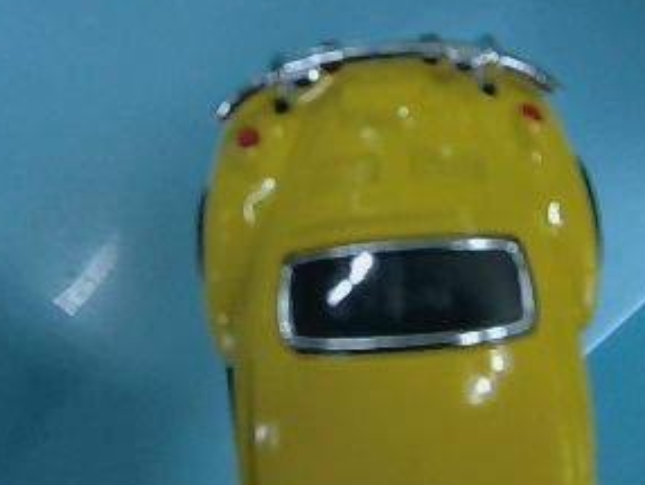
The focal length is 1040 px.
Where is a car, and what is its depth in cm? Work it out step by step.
Position in the image: (402, 219)
Endpoints: (220, 352), (581, 350)
Span in the image = √((581 − 220)² + (352 − 350)²) = 361 px
True span ≈ 4.1 cm
Distance from the camera = focal length × true span ÷ span in the image = 1040 × 4.1 ÷ 361 = 11.8 cm
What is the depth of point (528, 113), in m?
0.124
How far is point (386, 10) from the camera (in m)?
0.264
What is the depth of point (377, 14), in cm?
26.4
